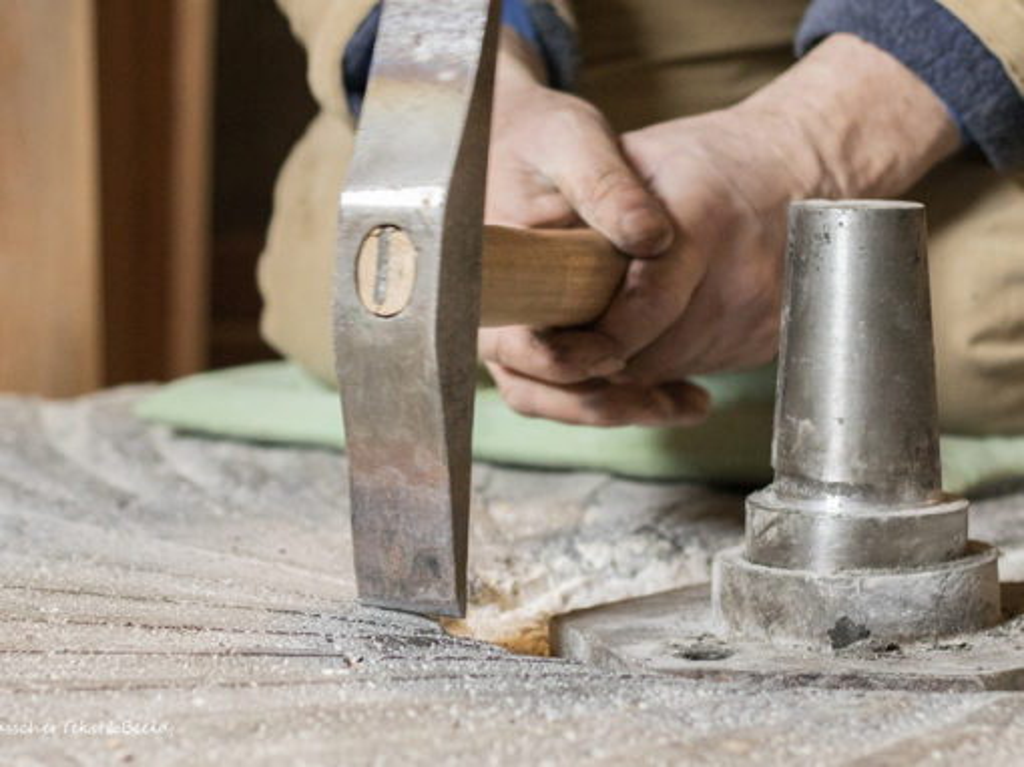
(1) Which is the more distant of the metal spindle base and the spot at 866,143? Tell me briefly.
Solution: The spot at 866,143, by depth.
(2) Let me check the distance from the metal spindle base located at 856,601 to the spot at 679,193. Answer in a sentence.
Solution: That's roughly 8.7 inches.
(3) What's the range from the camera to the spot at 765,260? Tell me briefly.
Solution: Approximately 38.8 inches.
(4) Distance of the spot at 330,641 from the lens? Answer in a sentence.
Solution: I'd estimate 31.0 inches.
(5) How much distance separates the camera from the spot at 679,193? Answer in a sentence.
Solution: I'd say 37.3 inches.
(6) What distance separates the spot at 330,641 from the spot at 866,143? Tell me briefly.
Solution: Looks like 14.9 inches.
